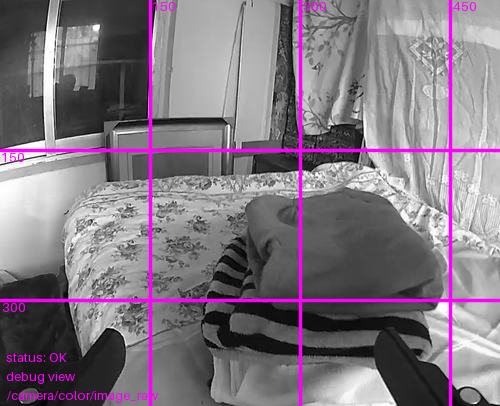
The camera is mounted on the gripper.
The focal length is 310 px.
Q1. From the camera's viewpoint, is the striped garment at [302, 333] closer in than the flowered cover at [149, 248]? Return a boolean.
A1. True

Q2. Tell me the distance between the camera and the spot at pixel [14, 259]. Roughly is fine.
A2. 122 cm

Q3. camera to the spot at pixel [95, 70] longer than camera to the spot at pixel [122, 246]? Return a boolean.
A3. True

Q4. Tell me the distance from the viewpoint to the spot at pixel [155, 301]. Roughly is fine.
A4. 38 cm

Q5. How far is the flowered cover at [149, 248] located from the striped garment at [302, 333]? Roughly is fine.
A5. 37 cm

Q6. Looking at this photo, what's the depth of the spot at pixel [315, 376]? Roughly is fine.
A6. 23 cm

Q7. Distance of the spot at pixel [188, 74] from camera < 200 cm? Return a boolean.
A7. True

